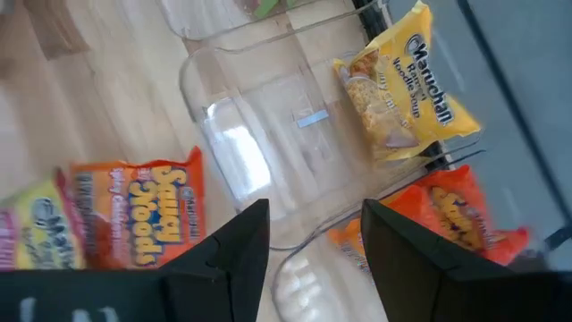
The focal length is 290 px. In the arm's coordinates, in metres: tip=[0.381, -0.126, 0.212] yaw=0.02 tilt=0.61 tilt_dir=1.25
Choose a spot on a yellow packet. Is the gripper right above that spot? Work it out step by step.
Yellow packet: at (414, 116)
Spot straight below the gripper: (255, 219)
Gap right in the picture ≈ 0.152 m
Gap up in the picture ≈ 0.102 m
Picture right, in the arm's axes = (cos(yaw), sin(yaw)) = (cos(0.02), sin(0.02)) = (1.000, 0.020)
Picture up, in the arm's axes = (-sin(yaw), cos(yaw)) = (-0.020, 1.000)
Move = gap right × picture right + gap up × picture up = 0.152 × (1.000, 0.020) + 0.102 × (-0.020, 1.000) = (0.150, 0.105) m
Goal = tip + move = (0.381, -0.126) + (0.150, 0.105) = (0.531, -0.021) m
Distance to move = √(0.150² + 0.105²) = 0.183 m
Lined up (within 0.02 m)? 0.183 ≥ 0.02, so no
